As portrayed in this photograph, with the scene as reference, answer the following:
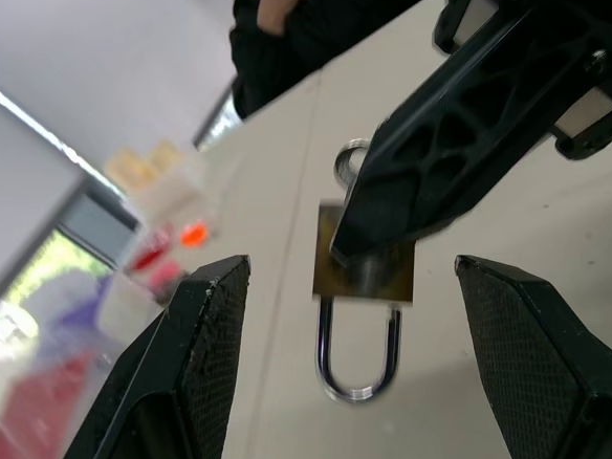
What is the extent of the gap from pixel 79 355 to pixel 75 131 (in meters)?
0.718

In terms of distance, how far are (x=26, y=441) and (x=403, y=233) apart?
334 millimetres

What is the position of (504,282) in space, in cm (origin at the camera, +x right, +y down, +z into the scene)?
(3.9, 1.0, 7.9)

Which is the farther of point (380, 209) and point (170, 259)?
point (170, 259)

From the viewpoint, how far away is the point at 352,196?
9.3 centimetres

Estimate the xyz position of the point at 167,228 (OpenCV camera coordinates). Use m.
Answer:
(-0.190, -0.001, 0.572)

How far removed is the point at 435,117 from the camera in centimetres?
8.8

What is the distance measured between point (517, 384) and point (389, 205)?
0.043 metres

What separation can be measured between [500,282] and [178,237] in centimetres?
49.0

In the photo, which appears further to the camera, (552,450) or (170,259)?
(170,259)

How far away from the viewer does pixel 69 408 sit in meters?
0.287

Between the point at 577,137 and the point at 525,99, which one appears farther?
the point at 577,137

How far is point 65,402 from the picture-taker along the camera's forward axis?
0.956 feet

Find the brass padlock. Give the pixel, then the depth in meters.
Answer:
(364, 269), 0.104 meters

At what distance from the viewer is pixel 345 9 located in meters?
0.851

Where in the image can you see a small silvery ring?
(346,159)

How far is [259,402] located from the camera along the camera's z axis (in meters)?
0.256

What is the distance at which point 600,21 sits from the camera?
8.6 centimetres

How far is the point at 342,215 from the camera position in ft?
0.315
